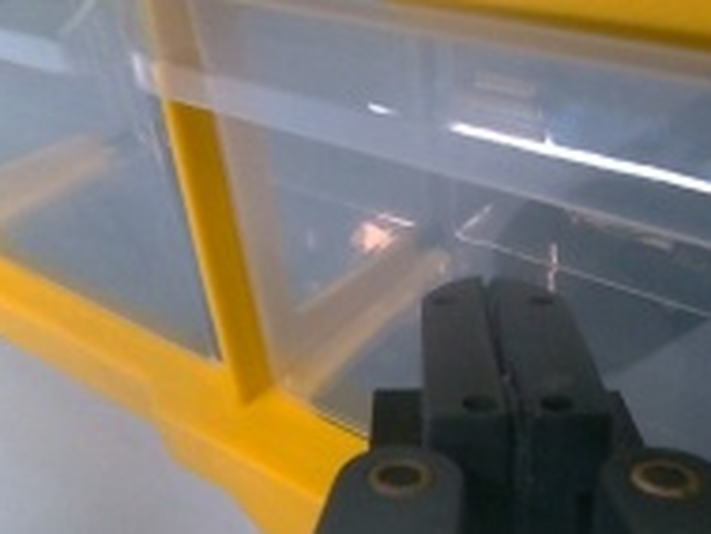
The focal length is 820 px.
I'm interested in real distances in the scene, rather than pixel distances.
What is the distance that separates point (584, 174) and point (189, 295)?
0.101 meters

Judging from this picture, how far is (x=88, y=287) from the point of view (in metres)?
0.193

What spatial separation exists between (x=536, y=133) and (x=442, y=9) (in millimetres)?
17

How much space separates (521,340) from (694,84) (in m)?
0.033

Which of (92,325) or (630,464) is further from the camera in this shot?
(92,325)

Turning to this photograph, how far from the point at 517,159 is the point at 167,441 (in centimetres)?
10.9

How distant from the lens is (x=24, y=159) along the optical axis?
7.29 inches

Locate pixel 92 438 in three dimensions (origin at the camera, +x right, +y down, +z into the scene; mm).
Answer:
(-61, 40, 194)

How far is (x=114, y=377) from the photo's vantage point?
180mm

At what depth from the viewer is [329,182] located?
0.128 meters

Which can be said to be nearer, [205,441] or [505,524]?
[505,524]

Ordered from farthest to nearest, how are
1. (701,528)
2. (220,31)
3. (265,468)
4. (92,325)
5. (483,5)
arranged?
(92,325) → (265,468) → (220,31) → (483,5) → (701,528)

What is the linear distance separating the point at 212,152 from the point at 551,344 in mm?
66

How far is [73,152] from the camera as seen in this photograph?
0.171 m

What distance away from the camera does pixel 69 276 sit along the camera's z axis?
0.197 metres

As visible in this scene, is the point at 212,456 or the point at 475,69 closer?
the point at 475,69

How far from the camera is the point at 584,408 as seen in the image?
0.249 ft

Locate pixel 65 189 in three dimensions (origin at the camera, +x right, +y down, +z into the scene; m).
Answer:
(-0.061, -0.016, 0.179)

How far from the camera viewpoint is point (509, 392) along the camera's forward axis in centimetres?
8.3

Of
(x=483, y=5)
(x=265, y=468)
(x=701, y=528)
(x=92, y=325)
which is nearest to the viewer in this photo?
(x=701, y=528)

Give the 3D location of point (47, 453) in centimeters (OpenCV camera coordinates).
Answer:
(-7.0, 4.3, 19.0)

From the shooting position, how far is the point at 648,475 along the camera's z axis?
0.233ft
